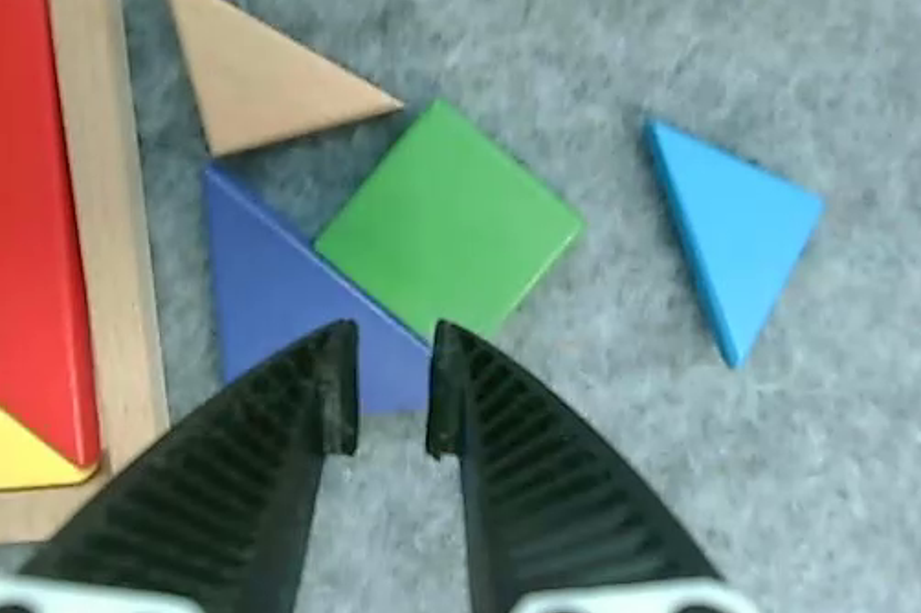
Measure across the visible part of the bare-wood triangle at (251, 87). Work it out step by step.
Actual size ≈ 2.4 cm
Endpoints: (213, 155), (282, 34)
Apparent size = √((282 - 213)² + (155 - 34)²) = 139 px
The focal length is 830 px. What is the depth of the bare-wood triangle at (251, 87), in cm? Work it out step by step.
Distance from the camera = focal length · actual size / apparent size = 830 · 2.4 / 139 = 14.3 cm
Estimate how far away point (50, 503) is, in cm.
15.1
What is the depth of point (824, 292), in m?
0.16
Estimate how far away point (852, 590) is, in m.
0.17
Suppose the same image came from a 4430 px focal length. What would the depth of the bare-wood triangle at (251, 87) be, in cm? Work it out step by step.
Distance from the camera = focal length · actual size / apparent size = 4430 · 2.4 / 139 = 76.5 cm
